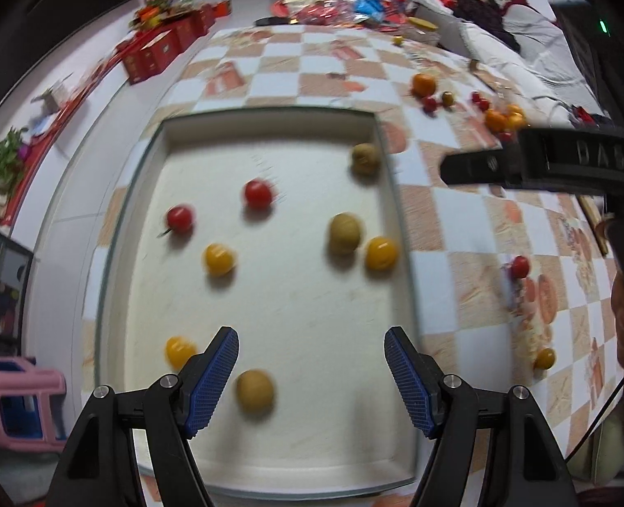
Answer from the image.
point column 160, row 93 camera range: 115.3 cm
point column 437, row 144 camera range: 24.2 cm
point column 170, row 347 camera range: 13.4 cm
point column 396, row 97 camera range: 27.3 cm
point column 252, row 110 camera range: 20.0 cm
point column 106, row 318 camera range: 13.0 cm
